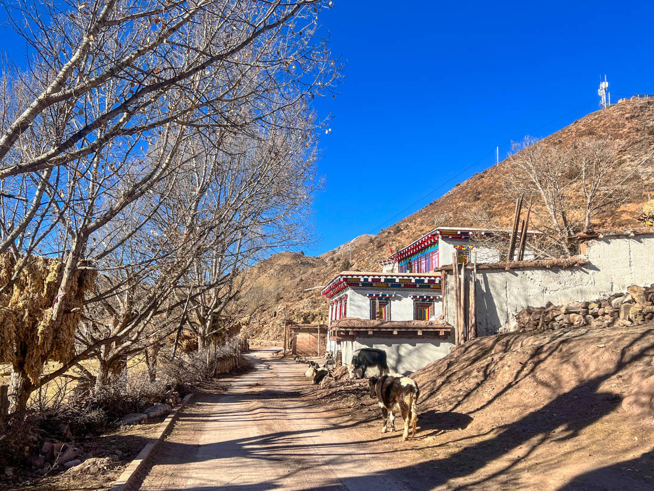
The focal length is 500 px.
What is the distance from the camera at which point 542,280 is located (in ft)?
58.3

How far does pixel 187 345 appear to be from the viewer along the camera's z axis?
29.2 m

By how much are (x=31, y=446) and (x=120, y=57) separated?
18.5 feet

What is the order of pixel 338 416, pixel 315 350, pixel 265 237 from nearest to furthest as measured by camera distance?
pixel 338 416 < pixel 265 237 < pixel 315 350

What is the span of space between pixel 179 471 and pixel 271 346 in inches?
2247

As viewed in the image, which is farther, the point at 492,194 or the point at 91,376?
the point at 492,194

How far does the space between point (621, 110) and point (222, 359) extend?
67254 mm

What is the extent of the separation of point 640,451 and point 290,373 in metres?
24.4

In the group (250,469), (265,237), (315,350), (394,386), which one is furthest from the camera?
(315,350)

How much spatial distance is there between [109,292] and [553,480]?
770 centimetres

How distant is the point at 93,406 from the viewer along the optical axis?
34.0 ft

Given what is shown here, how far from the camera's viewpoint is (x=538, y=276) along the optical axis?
700 inches

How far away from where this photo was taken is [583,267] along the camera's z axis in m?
17.6

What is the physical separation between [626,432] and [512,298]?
1029 centimetres

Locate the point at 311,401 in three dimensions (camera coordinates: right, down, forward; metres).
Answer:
(-0.53, 5.16, 16.56)

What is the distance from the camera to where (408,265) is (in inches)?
1447

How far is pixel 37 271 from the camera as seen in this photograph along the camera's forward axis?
819 centimetres

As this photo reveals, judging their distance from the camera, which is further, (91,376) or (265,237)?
(265,237)

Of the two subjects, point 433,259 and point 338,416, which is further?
point 433,259

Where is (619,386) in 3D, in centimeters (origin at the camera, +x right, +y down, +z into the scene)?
(531, 255, 919)

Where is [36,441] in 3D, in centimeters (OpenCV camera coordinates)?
(-438, 296, 751)

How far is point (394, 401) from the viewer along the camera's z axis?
1001 cm

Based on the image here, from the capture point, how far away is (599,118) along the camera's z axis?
6934 cm
